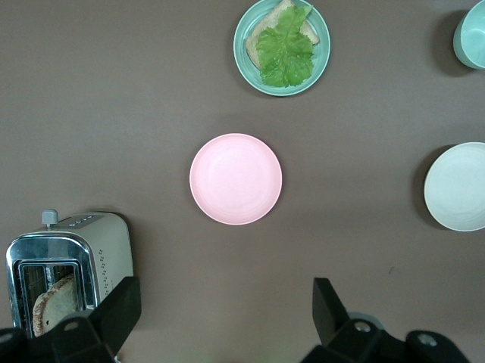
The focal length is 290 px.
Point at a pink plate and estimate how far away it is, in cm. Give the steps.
Pixel: (236, 178)
Opposite edges: (189, 179), (281, 179)
Apparent size = 281 - 189 = 92 px
Actual size ≈ 20.0 cm
Depth = focal length * actual size / apparent size = 290 * 20.0 / 92 = 63.0 cm
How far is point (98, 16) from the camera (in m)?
0.612
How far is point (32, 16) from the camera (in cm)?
61.2
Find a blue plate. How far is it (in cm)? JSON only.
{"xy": [241, 35], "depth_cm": 60.6}
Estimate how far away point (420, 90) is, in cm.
63.3
